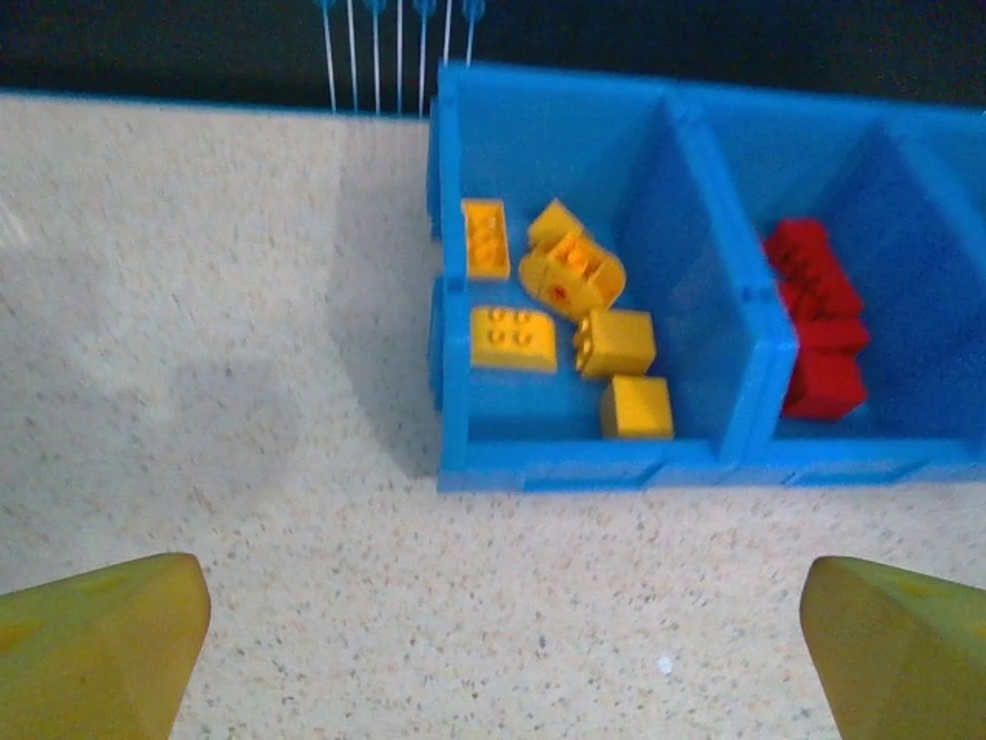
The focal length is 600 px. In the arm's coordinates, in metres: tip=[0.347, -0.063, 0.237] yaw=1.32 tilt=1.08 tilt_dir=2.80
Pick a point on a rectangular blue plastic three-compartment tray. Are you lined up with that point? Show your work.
Rectangular blue plastic three-compartment tray: pixel (680, 173)
Where the gripper would land if lowered vertically: (423, 711)
Gap right in the image ~ 0.122 m
Gap up in the image ~ 0.268 m
Image right, in the arm's axes = (cos(yaw), sin(yaw)) = (cos(1.32), sin(1.32)) = (0.248, 0.969)
Image up, in the arm's axes = (-sin(yaw), cos(yaw)) = (-0.969, 0.248)
Move = gap right * image right + gap up * image up = 0.122 * (0.248, 0.969) + 0.268 * (-0.969, 0.248) = (-0.229, 0.185) m
Target = tip + move = (0.347, -0.063) + (-0.229, 0.185) = (0.118, 0.122) m
Length of the move = sqrt((-0.229)**2 + 0.185**2) = 0.294 m
Lined up (within 0.02 m)? 0.294 >= 0.02, so no
